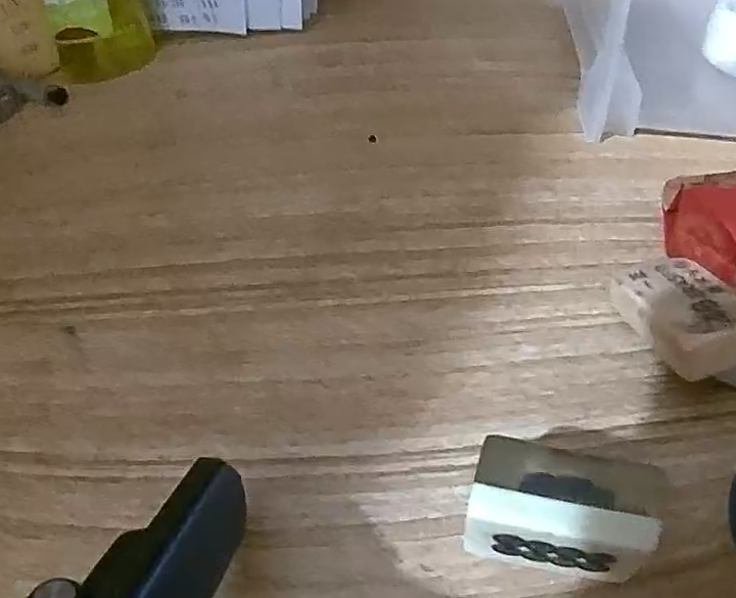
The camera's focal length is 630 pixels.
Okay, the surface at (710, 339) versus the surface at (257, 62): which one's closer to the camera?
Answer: The surface at (710, 339).
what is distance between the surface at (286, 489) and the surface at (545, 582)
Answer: Roughly 5.7 cm.
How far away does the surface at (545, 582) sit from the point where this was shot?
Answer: Roughly 11.2 cm.
